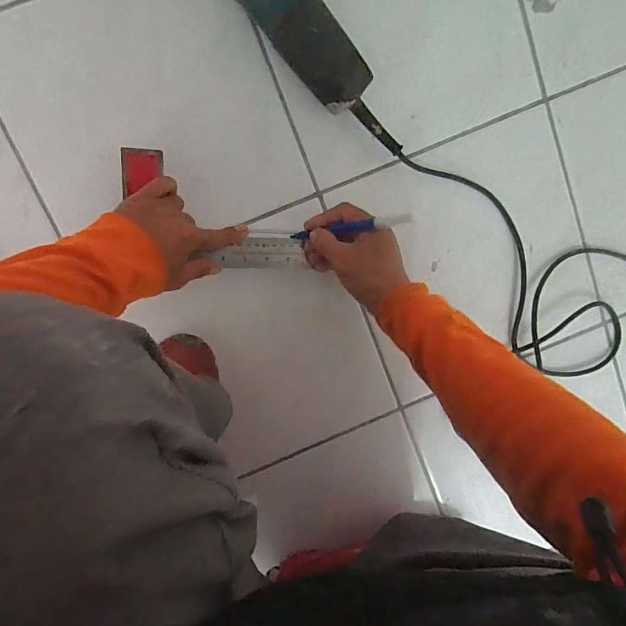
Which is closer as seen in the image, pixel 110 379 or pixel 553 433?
pixel 110 379

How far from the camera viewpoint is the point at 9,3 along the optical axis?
41.4cm

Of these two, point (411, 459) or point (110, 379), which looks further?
point (411, 459)

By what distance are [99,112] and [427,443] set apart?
0.602 meters

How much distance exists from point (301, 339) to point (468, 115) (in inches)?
13.46

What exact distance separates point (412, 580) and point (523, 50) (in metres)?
0.570

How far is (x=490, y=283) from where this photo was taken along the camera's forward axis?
1.755ft

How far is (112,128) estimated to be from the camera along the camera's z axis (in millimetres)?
450

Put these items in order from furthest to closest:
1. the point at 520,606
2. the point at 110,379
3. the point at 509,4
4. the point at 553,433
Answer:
the point at 509,4
the point at 553,433
the point at 520,606
the point at 110,379

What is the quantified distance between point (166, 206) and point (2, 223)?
211 millimetres

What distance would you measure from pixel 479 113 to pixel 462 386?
35.4 centimetres

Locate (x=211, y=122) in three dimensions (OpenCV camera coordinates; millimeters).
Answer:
(-116, -217, 454)

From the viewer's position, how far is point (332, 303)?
52.6 cm

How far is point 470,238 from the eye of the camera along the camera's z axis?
522mm

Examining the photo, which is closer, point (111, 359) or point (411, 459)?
point (111, 359)

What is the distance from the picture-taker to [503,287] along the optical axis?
53.7 centimetres

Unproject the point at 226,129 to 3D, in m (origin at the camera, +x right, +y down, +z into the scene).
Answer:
(-0.100, -0.210, 0.458)

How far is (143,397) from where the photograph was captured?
14.5cm

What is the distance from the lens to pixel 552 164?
51.6 centimetres

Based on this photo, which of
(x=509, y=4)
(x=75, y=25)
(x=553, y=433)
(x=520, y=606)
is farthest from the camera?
(x=509, y=4)

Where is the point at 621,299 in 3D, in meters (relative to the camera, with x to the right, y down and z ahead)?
(0.408, -0.017, 0.558)

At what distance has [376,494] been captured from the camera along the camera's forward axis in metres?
0.531

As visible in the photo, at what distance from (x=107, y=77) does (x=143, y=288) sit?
0.857ft
